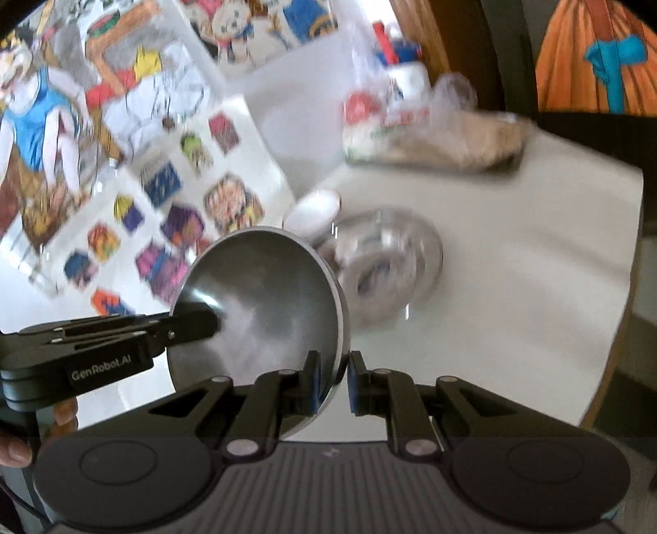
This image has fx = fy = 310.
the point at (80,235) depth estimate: 30.3 centimeters
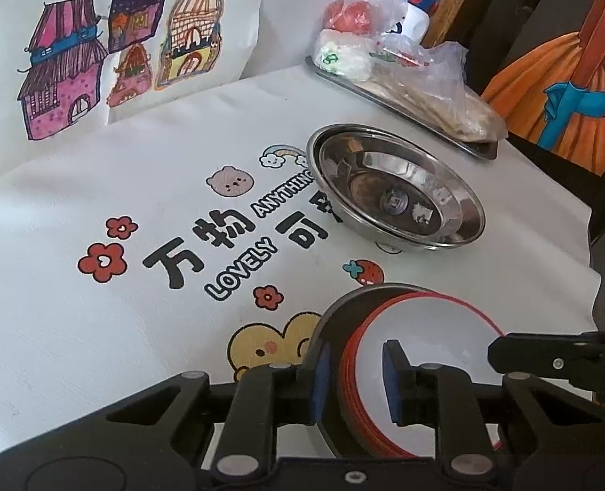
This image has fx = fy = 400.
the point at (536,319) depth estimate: 31.5 centimeters
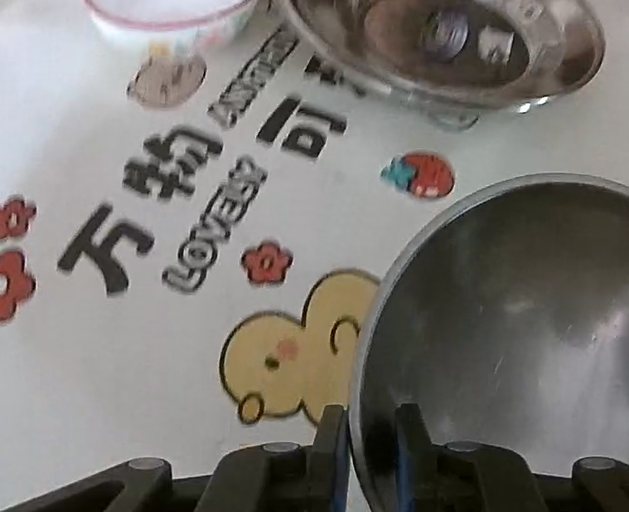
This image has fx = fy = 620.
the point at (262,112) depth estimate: 28.1 centimeters
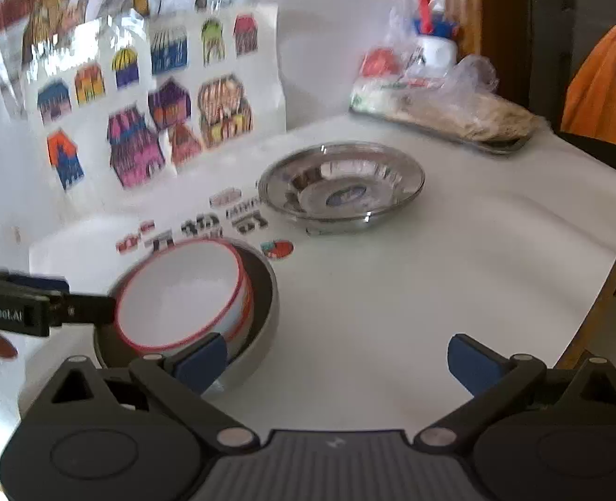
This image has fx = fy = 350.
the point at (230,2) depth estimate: 39.4 centimeters
